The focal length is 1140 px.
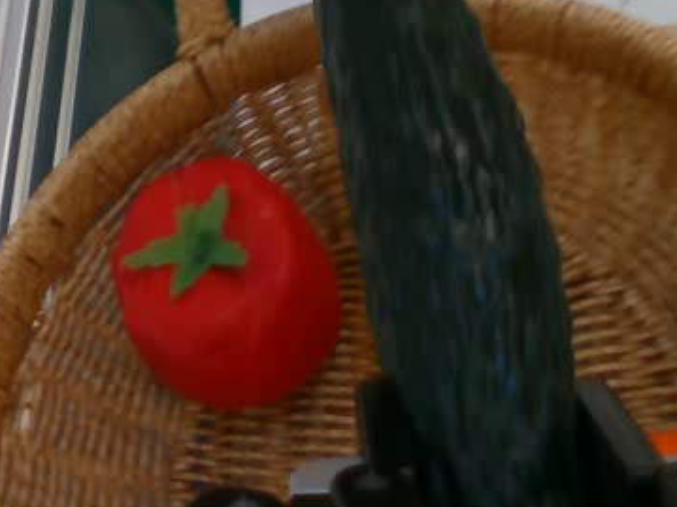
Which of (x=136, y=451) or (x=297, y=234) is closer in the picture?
(x=297, y=234)

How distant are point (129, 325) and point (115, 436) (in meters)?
0.052

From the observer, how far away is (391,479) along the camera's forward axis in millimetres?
137

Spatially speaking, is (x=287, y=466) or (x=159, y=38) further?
(x=159, y=38)

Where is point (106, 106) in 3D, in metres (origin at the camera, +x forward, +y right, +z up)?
(0.658, -0.135, 0.086)

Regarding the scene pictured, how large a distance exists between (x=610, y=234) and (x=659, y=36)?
71 mm

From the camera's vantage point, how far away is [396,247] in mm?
165

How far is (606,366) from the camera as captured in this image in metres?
0.350

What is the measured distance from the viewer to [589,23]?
1.067ft

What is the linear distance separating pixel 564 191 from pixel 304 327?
95 mm

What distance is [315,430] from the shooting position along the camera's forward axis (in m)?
0.380

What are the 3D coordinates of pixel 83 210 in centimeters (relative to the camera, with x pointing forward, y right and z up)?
(38.2, -8.6, 1.5)

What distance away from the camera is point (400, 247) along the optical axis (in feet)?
0.539

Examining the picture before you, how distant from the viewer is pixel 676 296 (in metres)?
0.347

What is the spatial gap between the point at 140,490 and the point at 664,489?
27.6 centimetres

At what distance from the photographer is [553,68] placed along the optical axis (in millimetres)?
347

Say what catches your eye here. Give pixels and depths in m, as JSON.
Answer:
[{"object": "red tomato", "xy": [223, 279], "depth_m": 0.342}]

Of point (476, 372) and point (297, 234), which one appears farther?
point (297, 234)
